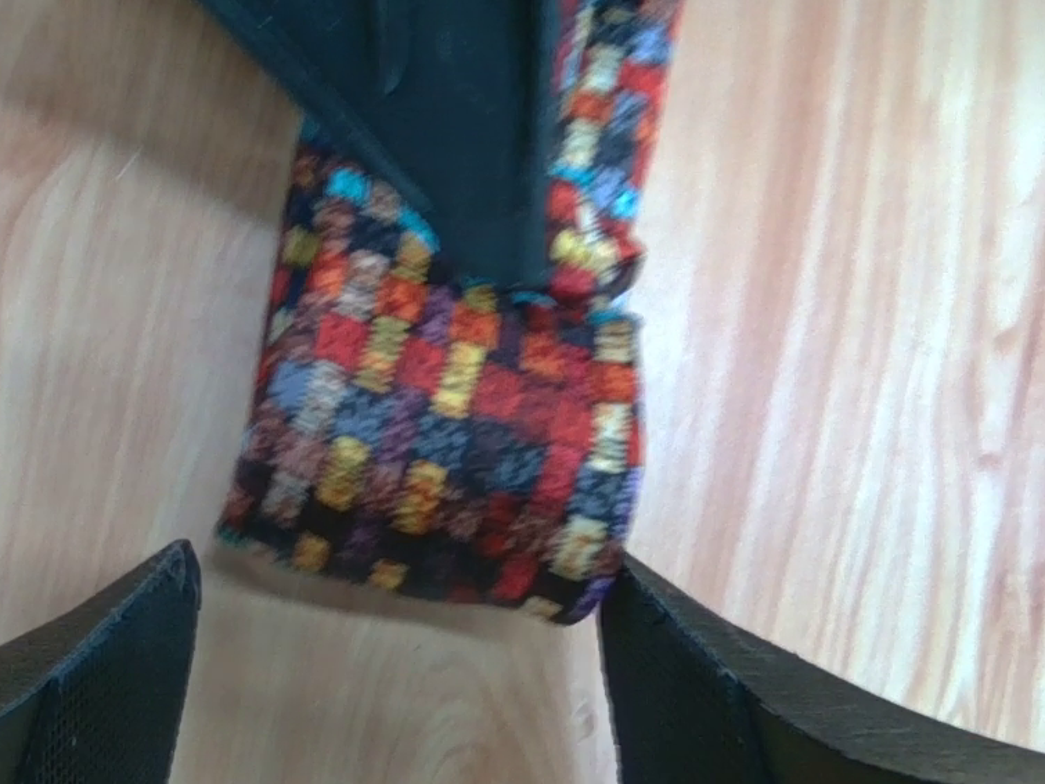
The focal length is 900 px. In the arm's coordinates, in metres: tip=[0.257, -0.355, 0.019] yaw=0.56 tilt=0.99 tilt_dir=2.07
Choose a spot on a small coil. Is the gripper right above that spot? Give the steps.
Small coil: pixel (439, 431)
Going straight down, the gripper lands at: (396, 574)
Gap right in the image ≈ 0.004 m
Gap up in the image ≈ 0.021 m
Image right, in the arm's axes = (cos(yaw), sin(yaw)) = (cos(0.56), sin(0.56)) = (0.847, 0.531)
Image up, in the arm's axes = (-sin(yaw), cos(yaw)) = (-0.531, 0.847)
Move = gap right * image right + gap up * image up = 0.004 * (0.847, 0.531) + 0.021 * (-0.531, 0.847) = (-0.008, 0.020) m
Goal = tip + move = (0.257, -0.355) + (-0.008, 0.020) = (0.249, -0.335) m
Length of the move = sqrt((-0.008)^2 + 0.020^2) = 0.022 m
Lined up (within 0.02 m)? 0.022 >= 0.02, so no
